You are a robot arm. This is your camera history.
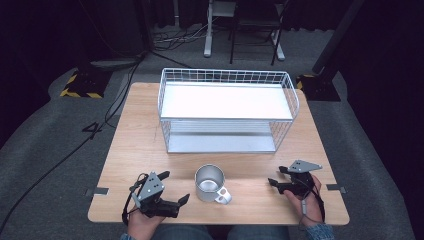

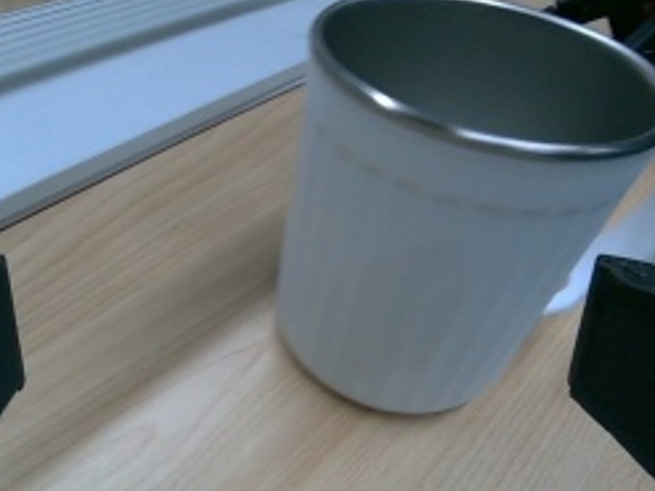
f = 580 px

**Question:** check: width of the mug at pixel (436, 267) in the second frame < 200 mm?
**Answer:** yes

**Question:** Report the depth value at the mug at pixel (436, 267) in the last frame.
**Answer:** Depth: 140 mm.

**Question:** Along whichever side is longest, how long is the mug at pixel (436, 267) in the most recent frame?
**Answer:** I make the mug at pixel (436, 267) in the most recent frame about 124 mm.

